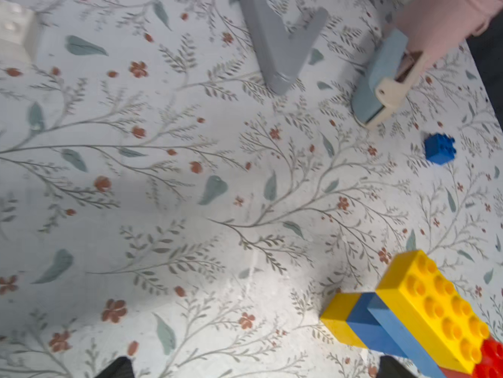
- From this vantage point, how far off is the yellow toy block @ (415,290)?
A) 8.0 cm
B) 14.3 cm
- B)
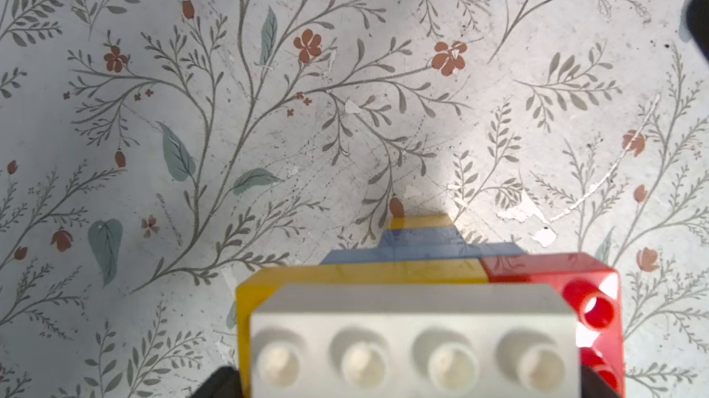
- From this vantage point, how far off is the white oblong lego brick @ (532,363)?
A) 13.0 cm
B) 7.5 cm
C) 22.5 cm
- B)
